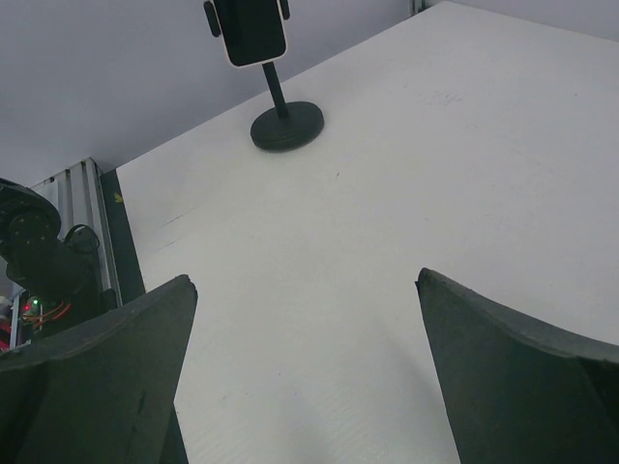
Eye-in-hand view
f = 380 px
fingertips to the phone stand at (286, 126), forward component along the approach axis only?
Still 395 mm.
lateral delta fingertips to the phone stand at (286, 126)
For the phone stand at (286, 126): 34 mm to the left.
